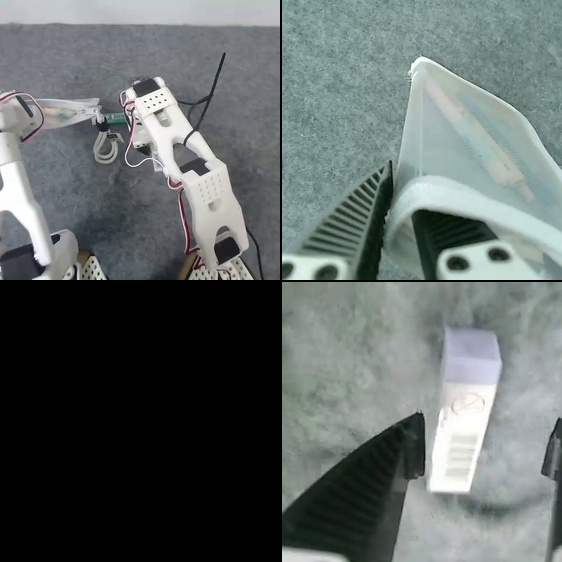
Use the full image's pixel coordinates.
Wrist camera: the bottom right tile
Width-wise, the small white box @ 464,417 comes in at 1.4 centimetres.
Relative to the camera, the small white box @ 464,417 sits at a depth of 11.8 centimetres.
